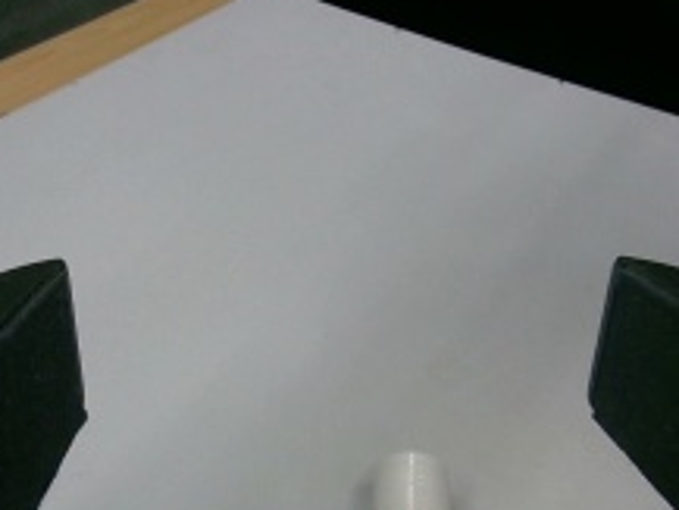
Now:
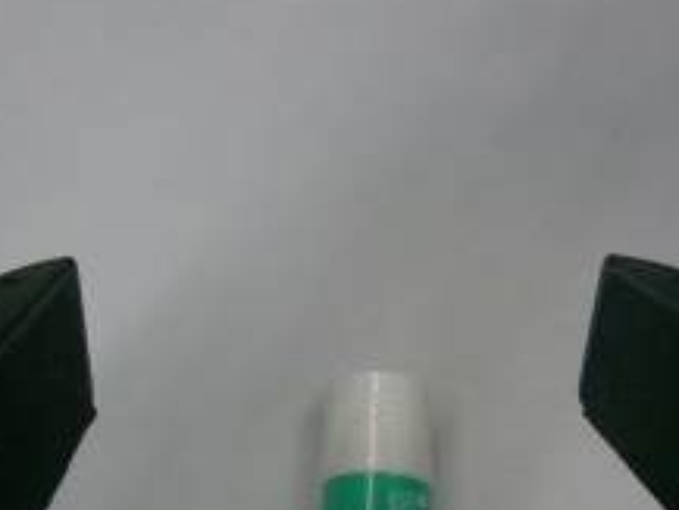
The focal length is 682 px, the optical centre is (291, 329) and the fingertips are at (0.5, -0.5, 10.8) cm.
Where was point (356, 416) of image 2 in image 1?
[397, 483]
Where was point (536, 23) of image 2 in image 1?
[523, 203]
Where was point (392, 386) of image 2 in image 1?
[423, 462]
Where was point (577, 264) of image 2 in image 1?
[563, 386]
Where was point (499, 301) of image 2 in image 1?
[502, 410]
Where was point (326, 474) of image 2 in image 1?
out of view
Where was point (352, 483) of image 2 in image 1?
out of view
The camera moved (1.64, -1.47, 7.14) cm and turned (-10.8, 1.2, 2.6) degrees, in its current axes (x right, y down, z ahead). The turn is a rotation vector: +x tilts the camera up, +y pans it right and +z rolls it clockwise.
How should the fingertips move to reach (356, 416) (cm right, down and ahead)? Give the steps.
Same point in image 1: (397, 483)
Lens distortion: small
Corrected for the turn = (397, 483) rotated by (10.8, -1.2, -2.6) degrees = (384, 347)
Disparity in y = 347 − 416 = -69 px
Pixels from centre = 347 − 329 = 18 px
Depth = (focal length × move down − pixels from centre × move ahead) / disparity = (682 × (-1.47) − 18 × 7.14) / (-69) = (-1002.54 − 128.52) / (-69) = -1131.06 / (-69) = 16.4 cm
Right of the camera = (x − centre x) × depth / focal length = (356 − 291) × 16.4 / 682 = 1.6 cm
Down from the camera = (y − centre y) × depth / focal length = (416 − 329) × 16.4 / 682 = 2.1 cm
From the fingertips = (right, down, depth) − fingertips = (1.6, 2.1, 16.4) − (0.5, -0.5, 10.8) = (1.1, 2.6, 5.6) cm
Between the fingers? no
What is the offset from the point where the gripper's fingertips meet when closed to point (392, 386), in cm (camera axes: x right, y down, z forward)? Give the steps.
Same point in image 1: (423, 462)
Lens distortion: small
Corrected for the turn = (423, 462) rotated by (10.8, -1.2, -2.6) degrees = (409, 326)
Disparity in y = 326 − 386 = -60 px
Pixels from centre = 326 − 329 = -3 px
Depth = (focal length × move down − pixels from centre × move ahead) / disparity = (682 × (-1.47) − (-3) × 7.14) / (-60) = (-1002.54 − (-21.42)) / (-60) = -981.12 / (-60) = 16.4 cm
Right of the camera = (x − centre x) × depth / focal length = (392 − 291) × 16.4 / 682 = 2.4 cm
Down from the camera = (y − centre y) × depth / focal length = (386 − 329) × 16.4 / 682 = 1.4 cm
From the fingertips = (right, down, depth) − fingertips = (2.4, 1.4, 16.4) − (0.5, -0.5, 10.8) = (1.9, 1.9, 5.6) cm
Between the fingers? no
